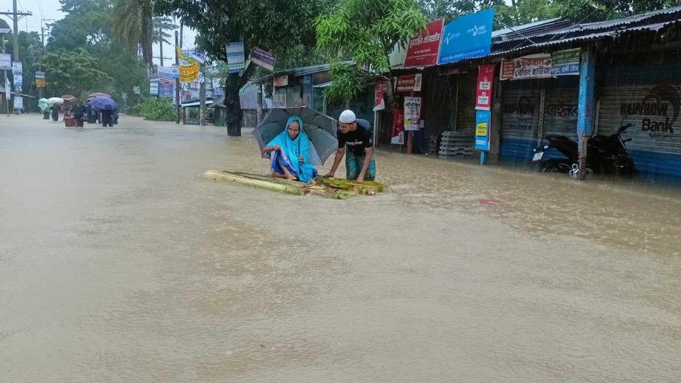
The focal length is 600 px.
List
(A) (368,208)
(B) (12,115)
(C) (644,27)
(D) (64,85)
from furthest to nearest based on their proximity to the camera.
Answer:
1. (D) (64,85)
2. (B) (12,115)
3. (C) (644,27)
4. (A) (368,208)

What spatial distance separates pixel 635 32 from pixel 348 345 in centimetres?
801

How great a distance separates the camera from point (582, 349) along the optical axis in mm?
3191

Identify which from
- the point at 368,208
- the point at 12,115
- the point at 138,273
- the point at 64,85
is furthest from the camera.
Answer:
the point at 64,85

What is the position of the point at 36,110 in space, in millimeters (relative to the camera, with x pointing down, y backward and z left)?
(-9069, -66920, 34222)

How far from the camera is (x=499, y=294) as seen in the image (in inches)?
160

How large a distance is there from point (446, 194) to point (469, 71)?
295 inches

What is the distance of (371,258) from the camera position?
196 inches

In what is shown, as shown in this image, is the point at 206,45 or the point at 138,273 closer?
the point at 138,273

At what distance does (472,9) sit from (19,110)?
46.2 meters

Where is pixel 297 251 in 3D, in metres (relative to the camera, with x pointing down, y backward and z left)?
(0.52, -5.17, 0.37)

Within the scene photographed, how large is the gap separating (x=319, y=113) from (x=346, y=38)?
794 centimetres

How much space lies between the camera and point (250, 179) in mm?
9065

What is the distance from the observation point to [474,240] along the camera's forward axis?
5.76 m

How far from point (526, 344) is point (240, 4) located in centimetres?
2021

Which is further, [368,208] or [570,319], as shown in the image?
[368,208]

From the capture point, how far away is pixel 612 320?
3.64 metres

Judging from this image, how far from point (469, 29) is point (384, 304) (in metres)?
11.5

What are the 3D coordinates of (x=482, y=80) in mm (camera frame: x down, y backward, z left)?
(-2553, -13656, -3263)

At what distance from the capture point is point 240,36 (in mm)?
22710

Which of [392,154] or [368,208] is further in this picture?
[392,154]

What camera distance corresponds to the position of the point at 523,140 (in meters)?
15.1

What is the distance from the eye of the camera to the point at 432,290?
4132 millimetres
